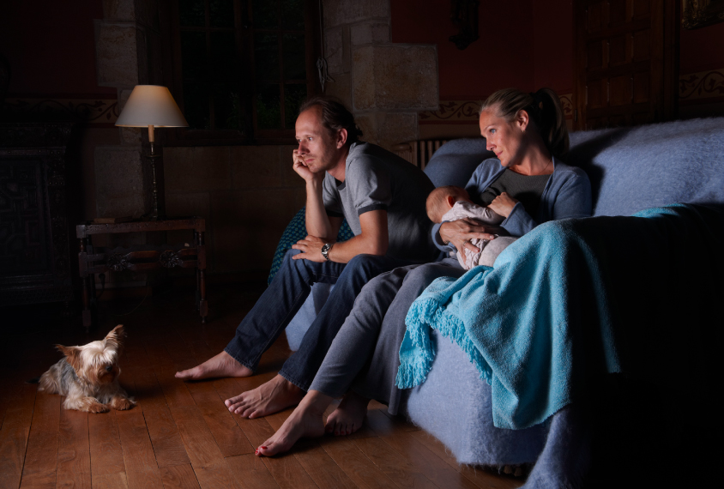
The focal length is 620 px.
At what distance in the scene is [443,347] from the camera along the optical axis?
1.62 m

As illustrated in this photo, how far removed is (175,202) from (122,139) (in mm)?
603

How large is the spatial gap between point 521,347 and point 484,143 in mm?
1541

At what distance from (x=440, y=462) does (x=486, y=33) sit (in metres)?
3.83

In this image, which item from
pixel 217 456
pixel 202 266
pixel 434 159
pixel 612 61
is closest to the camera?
pixel 217 456

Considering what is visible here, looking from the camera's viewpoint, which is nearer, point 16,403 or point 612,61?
point 16,403

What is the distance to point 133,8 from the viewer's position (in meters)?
3.83

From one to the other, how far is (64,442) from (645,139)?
1942mm

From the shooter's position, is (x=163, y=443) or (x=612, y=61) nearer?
(x=163, y=443)

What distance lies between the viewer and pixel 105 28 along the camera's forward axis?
381cm

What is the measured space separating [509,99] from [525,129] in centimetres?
11

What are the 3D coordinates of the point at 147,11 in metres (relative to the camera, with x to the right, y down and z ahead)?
(-1.38, -1.50, 4.02)

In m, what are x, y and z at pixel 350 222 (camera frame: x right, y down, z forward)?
(-0.04, -0.08, 2.34)

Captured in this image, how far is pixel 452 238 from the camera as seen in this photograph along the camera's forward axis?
188cm

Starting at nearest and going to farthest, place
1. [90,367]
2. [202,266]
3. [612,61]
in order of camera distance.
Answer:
[90,367]
[202,266]
[612,61]

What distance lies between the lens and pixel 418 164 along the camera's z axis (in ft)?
14.3

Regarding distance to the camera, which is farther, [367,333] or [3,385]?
[3,385]

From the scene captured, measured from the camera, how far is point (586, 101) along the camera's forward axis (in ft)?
14.2

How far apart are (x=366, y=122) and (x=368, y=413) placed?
2.81 m

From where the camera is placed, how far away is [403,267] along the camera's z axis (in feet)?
6.42

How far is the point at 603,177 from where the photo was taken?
1.91m

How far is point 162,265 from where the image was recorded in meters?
3.29

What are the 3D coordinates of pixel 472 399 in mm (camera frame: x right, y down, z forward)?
(257, 360, 1450)
